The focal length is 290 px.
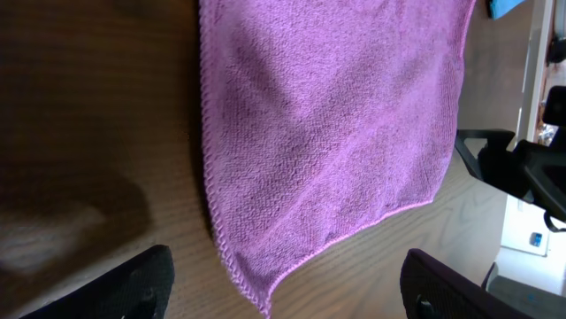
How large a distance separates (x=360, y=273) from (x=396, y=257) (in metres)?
0.069

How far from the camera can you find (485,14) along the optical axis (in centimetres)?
39.6

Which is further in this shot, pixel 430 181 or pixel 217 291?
pixel 430 181

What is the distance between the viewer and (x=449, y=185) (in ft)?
1.228

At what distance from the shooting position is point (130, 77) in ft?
0.313

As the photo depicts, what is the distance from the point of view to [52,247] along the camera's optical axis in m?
0.086

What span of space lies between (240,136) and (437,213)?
316mm

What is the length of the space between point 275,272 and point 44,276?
9.5cm

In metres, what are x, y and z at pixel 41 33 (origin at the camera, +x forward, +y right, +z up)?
(0.078, -0.067, 0.035)

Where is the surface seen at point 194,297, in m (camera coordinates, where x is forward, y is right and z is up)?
(0.123, -0.039, -0.059)

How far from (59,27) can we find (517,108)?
0.913m

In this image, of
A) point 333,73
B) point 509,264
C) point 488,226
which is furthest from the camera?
point 509,264

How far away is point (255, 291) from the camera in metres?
0.128

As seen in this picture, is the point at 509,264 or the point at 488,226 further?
the point at 509,264

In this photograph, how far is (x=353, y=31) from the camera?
0.561ft

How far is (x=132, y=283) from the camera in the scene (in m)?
0.072

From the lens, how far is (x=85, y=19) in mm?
85

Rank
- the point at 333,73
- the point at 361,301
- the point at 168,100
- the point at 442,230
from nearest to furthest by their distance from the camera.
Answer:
the point at 168,100 < the point at 333,73 < the point at 361,301 < the point at 442,230

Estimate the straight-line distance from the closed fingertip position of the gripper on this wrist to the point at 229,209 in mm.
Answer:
41

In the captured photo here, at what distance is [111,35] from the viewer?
0.296 feet

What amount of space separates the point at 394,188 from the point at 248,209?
16.0 centimetres

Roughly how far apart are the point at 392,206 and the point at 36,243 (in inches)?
8.91

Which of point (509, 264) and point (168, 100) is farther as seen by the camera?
point (509, 264)

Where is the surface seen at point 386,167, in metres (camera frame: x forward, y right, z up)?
(0.225, 0.080, -0.006)

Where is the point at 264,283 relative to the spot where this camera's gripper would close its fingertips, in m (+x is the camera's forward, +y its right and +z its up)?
(0.045, -0.009, -0.027)

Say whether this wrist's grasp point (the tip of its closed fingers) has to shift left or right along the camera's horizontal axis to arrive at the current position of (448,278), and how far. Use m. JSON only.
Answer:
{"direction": "right", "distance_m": 0.042}

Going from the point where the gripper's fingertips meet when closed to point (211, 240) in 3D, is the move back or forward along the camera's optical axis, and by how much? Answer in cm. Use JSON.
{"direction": "forward", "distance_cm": 3.1}
